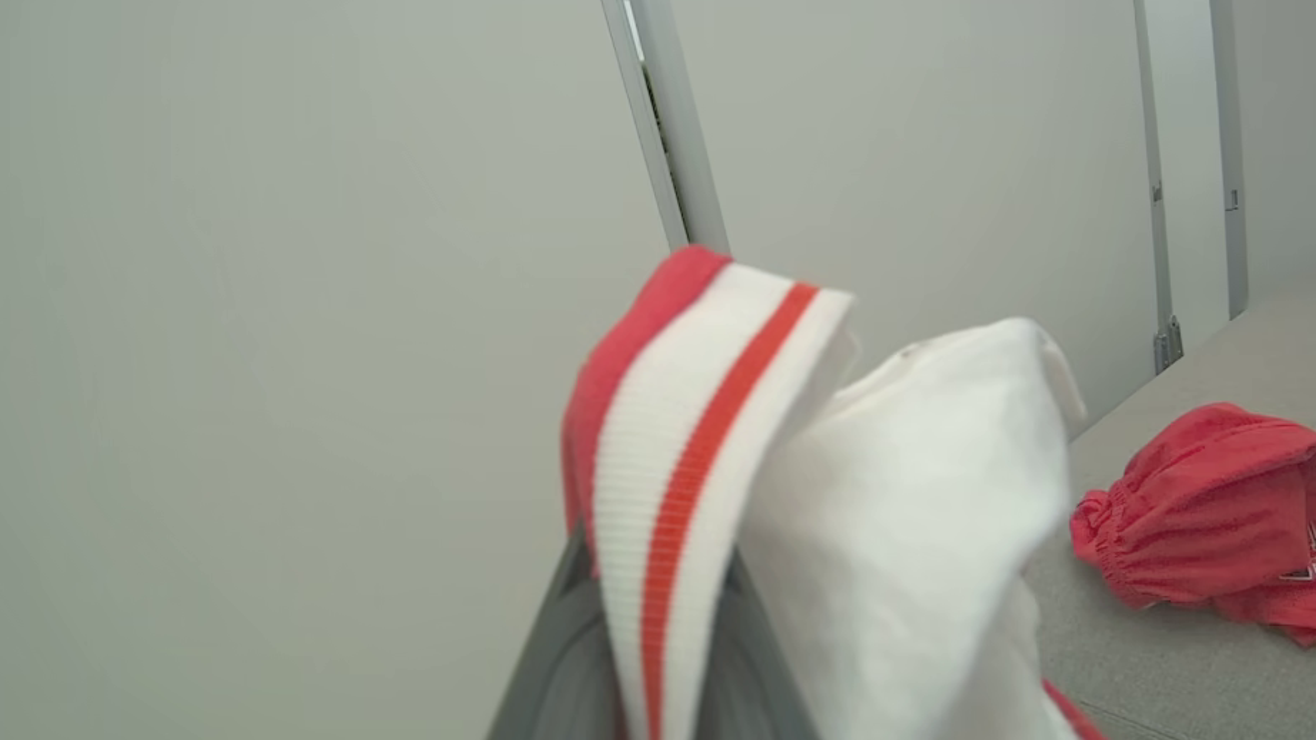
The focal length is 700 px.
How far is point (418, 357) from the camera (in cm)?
58.1
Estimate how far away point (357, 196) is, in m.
0.54
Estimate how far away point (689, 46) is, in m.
0.69
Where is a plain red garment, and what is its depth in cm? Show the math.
Pixel: (1191, 533)
Endpoints: (1118, 596), (1312, 431)
Size in pixels = √((1312 - 1118)² + (596 - 431)²) = 255 px
Actual size ≈ 15.3 cm
Distance = focal length · actual size / size in pixels = 700 · 15.3 / 255 = 42.0 cm
